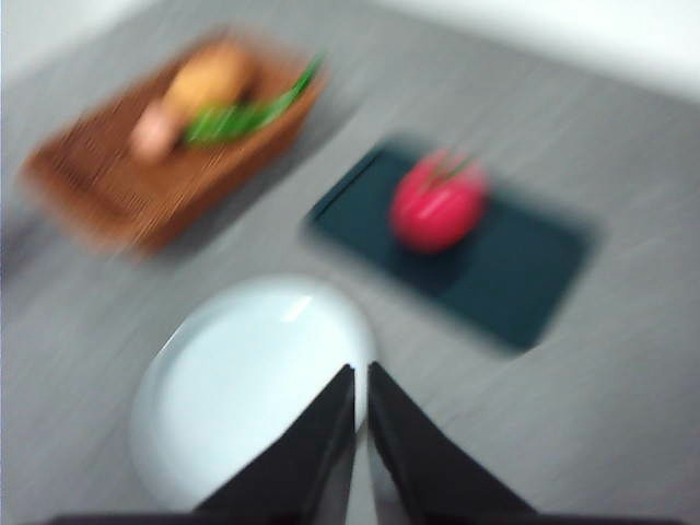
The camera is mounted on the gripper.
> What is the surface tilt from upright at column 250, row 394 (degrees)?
89
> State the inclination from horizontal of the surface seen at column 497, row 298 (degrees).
1
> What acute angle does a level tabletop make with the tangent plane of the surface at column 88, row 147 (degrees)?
75
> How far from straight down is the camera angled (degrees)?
36
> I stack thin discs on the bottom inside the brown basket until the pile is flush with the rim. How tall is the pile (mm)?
61
